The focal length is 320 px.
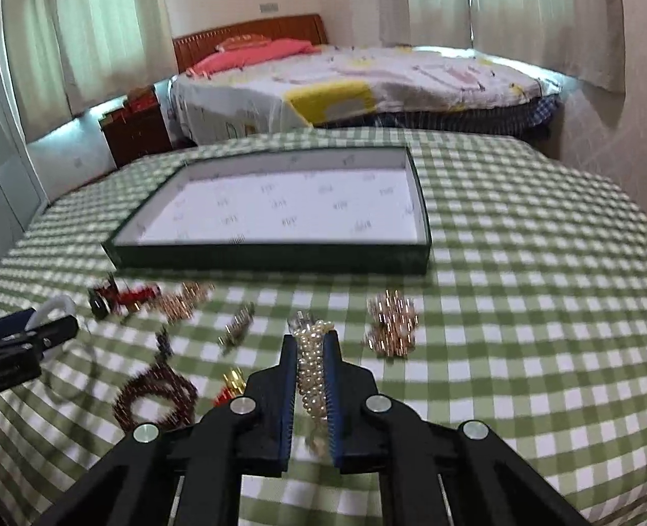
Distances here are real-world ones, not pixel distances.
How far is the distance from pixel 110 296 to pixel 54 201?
2709 millimetres

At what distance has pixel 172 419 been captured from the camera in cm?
16.7

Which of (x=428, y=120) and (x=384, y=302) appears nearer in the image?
(x=384, y=302)

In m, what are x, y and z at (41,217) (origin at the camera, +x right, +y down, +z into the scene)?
(-0.648, -0.110, 0.501)

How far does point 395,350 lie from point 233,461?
15.8 centimetres

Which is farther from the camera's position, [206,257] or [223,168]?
[223,168]

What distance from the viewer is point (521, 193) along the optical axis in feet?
1.123

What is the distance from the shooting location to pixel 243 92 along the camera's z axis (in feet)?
2.474

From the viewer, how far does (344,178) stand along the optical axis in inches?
15.57

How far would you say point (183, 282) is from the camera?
27.7cm

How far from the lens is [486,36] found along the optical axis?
3.985ft

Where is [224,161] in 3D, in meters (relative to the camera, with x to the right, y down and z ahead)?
(-0.145, -0.150, 0.431)

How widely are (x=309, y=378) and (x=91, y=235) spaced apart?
443 mm

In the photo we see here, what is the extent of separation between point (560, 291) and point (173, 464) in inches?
11.49

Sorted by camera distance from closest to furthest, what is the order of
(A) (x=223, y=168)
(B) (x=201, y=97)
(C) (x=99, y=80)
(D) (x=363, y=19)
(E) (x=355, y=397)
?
1. (E) (x=355, y=397)
2. (A) (x=223, y=168)
3. (B) (x=201, y=97)
4. (C) (x=99, y=80)
5. (D) (x=363, y=19)

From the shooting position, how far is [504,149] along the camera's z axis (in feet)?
1.627

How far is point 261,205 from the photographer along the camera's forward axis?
36.5 cm
